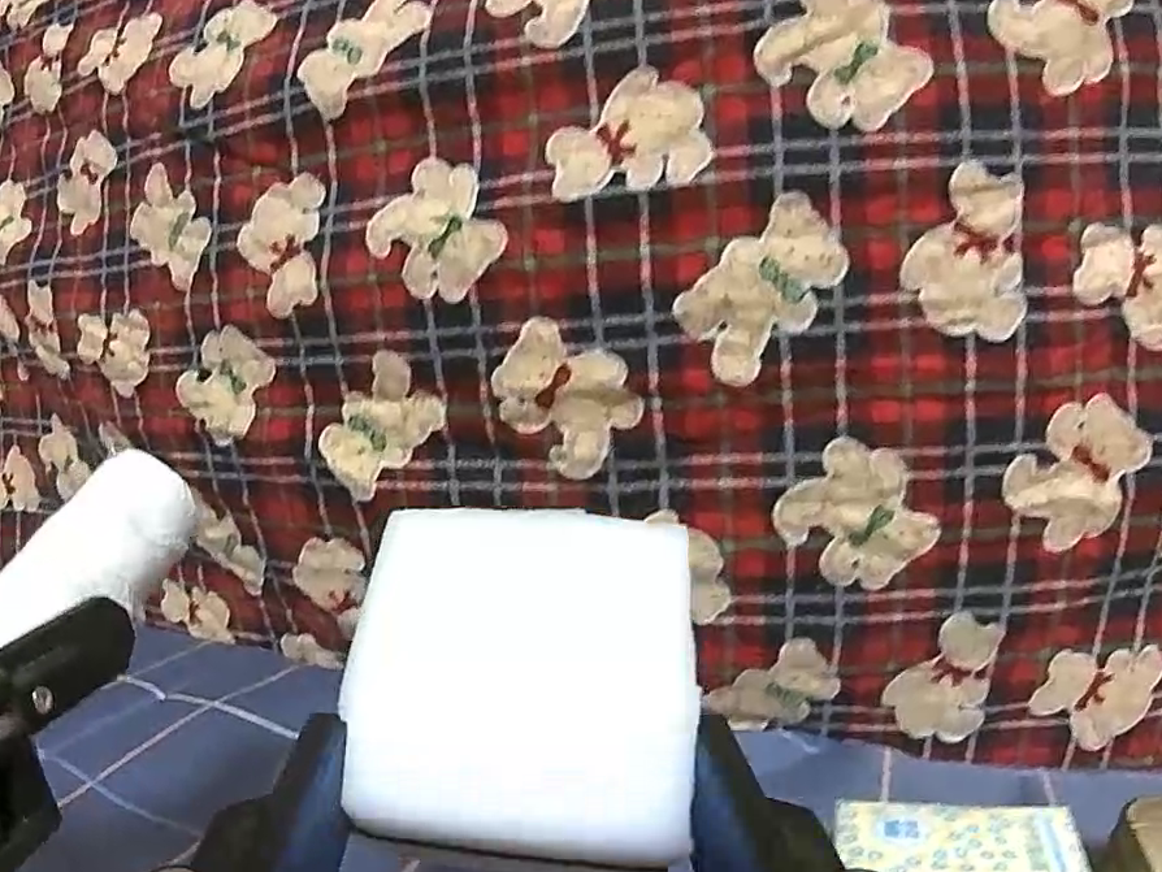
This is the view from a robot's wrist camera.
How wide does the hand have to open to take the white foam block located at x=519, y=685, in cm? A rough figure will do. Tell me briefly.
The white foam block located at x=519, y=685 measures 5 cm across.
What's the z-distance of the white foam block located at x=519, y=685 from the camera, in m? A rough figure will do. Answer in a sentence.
From the viewpoint of this photo, the white foam block located at x=519, y=685 is 0.12 m away.
